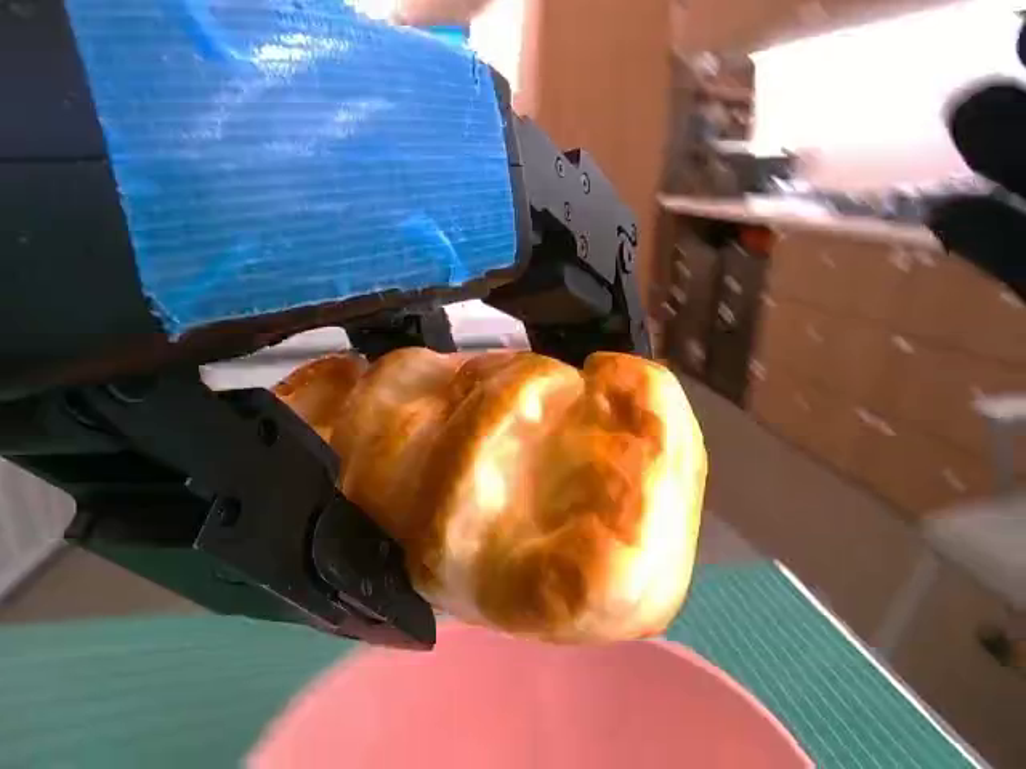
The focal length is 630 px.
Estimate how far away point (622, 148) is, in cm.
331.9
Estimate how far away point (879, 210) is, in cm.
221.9
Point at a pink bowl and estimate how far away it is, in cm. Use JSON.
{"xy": [492, 700], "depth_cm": 28.4}
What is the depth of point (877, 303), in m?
2.052
